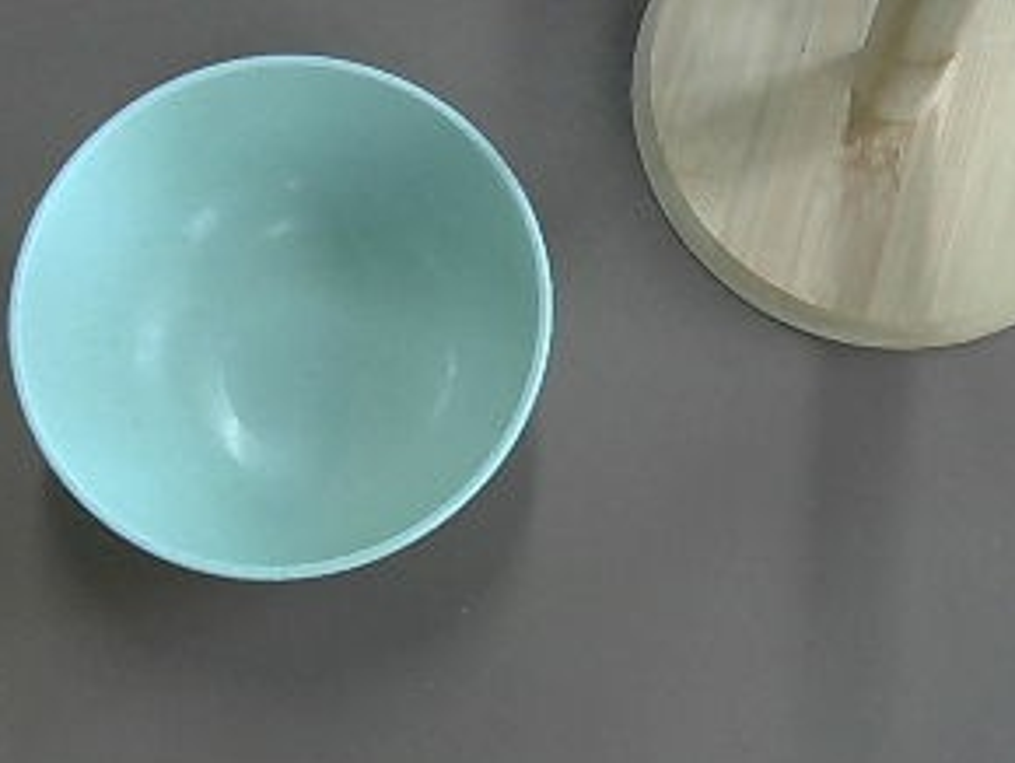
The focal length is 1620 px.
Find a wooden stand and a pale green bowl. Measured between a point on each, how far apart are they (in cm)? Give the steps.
Wooden stand: at (894, 68), depth ≈ 42.2 cm
Pale green bowl: at (288, 306), depth ≈ 44.6 cm
Difference in the image plane ≈ 17.3 cm
Depth difference = 44.6 - 42.2 = 2.4 cm
Distance = √(difference in the image plane² + depth difference²) = √(17.3² + 2.4²) = 17.5 cm
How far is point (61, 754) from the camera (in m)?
0.437
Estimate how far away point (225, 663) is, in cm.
44.1
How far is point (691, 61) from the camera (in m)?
0.461
